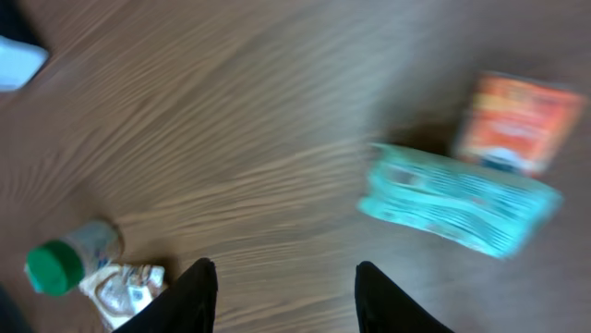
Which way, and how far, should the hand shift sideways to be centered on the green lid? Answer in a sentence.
The left/right displacement of the green lid relative to the tool tip is 28.3 centimeters to the left.
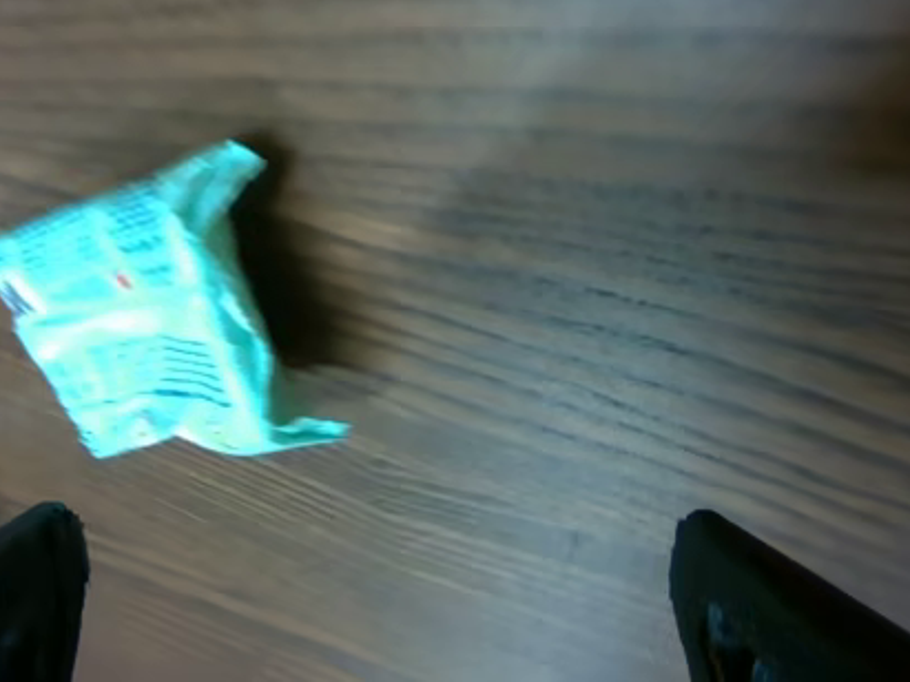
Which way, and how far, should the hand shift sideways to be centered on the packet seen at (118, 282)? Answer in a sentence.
The left/right displacement of the packet seen at (118, 282) relative to the tool tip is 6.5 centimeters to the left.
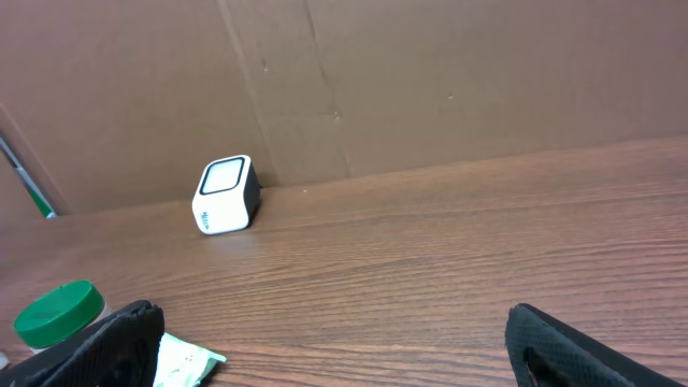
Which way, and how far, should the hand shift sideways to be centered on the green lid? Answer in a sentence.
The left/right displacement of the green lid relative to the tool tip is 25.5 centimeters to the left.
